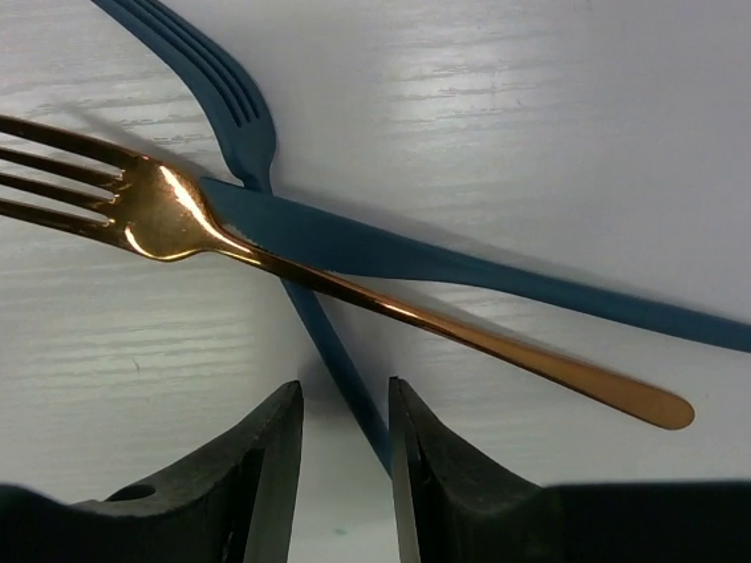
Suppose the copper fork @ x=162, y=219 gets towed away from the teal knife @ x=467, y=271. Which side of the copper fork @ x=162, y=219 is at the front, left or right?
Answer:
Left
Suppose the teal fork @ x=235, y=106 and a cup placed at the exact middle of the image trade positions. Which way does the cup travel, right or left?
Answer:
Left
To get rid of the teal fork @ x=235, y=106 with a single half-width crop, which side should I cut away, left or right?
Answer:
Left
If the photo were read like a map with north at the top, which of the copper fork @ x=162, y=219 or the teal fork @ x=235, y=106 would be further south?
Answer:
The copper fork
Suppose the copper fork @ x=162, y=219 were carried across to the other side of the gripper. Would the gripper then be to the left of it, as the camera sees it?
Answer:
Yes
